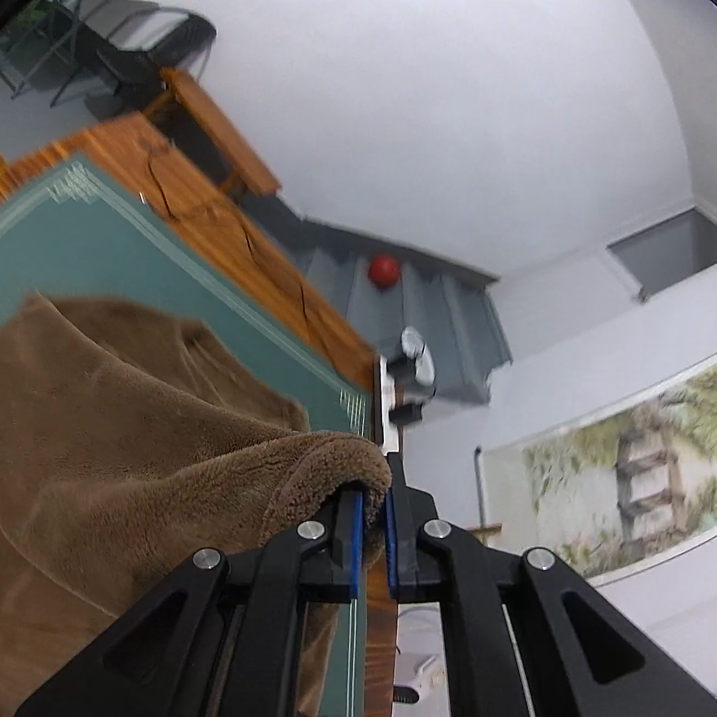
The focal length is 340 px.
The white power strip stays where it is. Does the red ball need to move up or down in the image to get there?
down
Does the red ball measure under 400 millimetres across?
Yes.
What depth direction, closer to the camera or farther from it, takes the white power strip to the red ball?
farther
